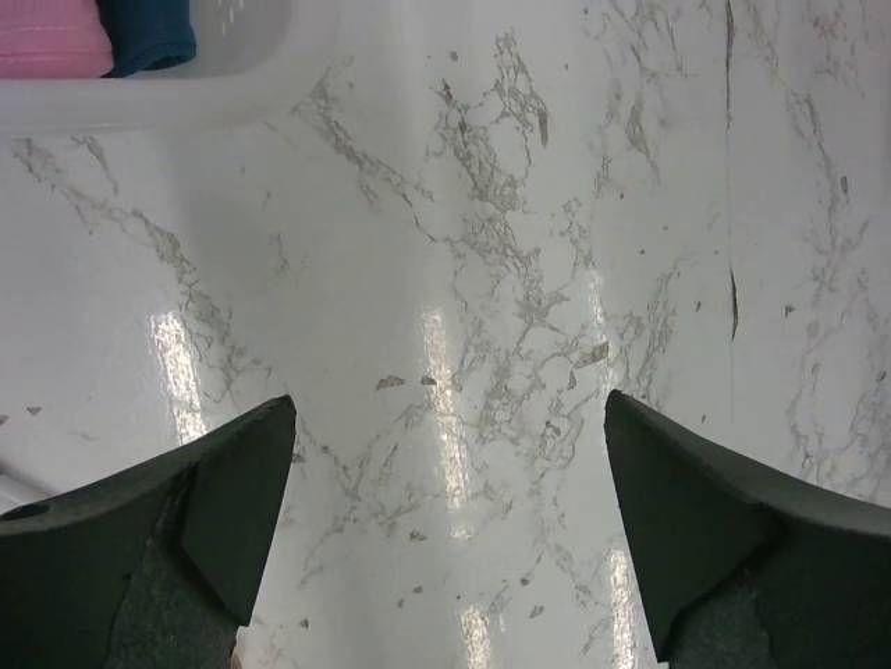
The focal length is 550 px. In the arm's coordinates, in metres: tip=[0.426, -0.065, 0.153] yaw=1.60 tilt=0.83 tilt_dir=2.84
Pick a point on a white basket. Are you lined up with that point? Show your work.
White basket: pixel (265, 49)
Going straight down, the gripper lands at: (358, 345)
Offset right in the image ≈ -0.043 m
Offset up in the image ≈ 0.101 m
Image right, in the arm's axes = (cos(yaw), sin(yaw)) = (cos(1.60), sin(1.60)) = (-0.029, 1.000)
Image up, in the arm's axes = (-sin(yaw), cos(yaw)) = (-1.000, -0.029)
Move = offset right * image right + offset up * image up = -0.043 * (-0.029, 1.000) + 0.101 * (-1.000, -0.029) = (-0.100, -0.046) m
Target = tip + move = (0.426, -0.065) + (-0.100, -0.046) = (0.326, -0.111) m
Length of the move = sqrt((-0.100)^2 + (-0.046)^2) = 0.110 m
Lined up (within 0.02 m)? 0.110 >= 0.02, so no
